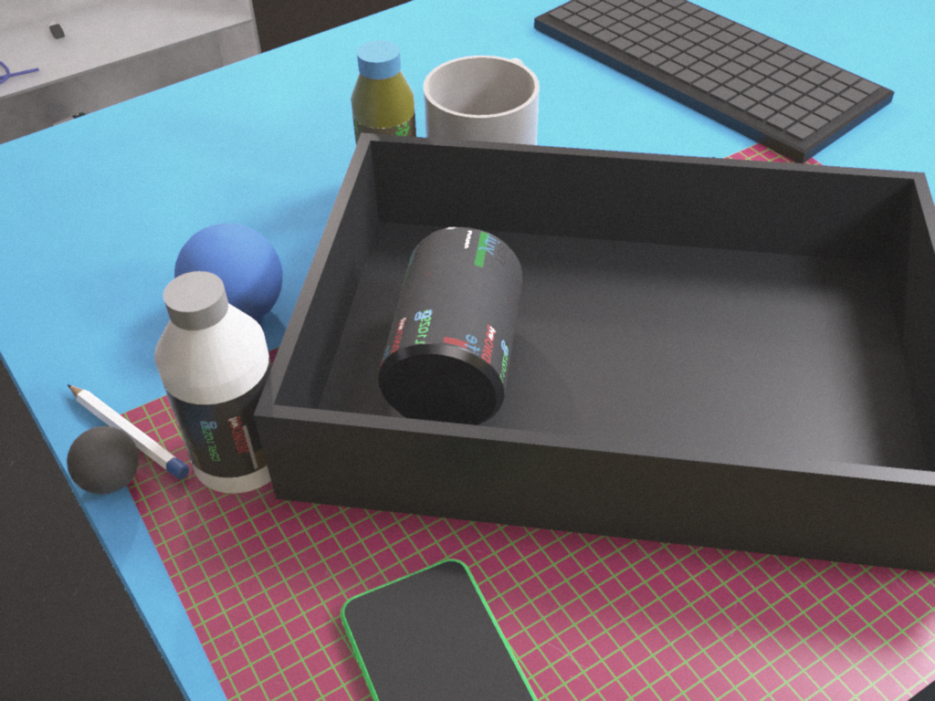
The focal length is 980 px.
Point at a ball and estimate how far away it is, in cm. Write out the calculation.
Location: (102, 460)
Endpoints: (67, 460), (138, 460)
Apparent size = 138 - 67 = 71 px
Physical size ≈ 3.8 cm
Depth = focal length × physical size / apparent size = 980 × 3.8 / 71 = 52.5 cm
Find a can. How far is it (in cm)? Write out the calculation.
Location: (453, 329)
Endpoints: (395, 316), (513, 334)
Apparent size = √((513 - 395)² + (334 - 316)²) = 119 px
Physical size ≈ 7.0 cm
Depth = focal length × physical size / apparent size = 980 × 7.0 / 119 = 57.6 cm
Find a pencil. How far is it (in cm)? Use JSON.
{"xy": [132, 432], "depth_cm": 59.0}
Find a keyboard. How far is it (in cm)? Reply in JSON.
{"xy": [721, 70], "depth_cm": 85.2}
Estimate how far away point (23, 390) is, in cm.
62.7
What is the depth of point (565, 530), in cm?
54.7
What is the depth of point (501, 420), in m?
0.60
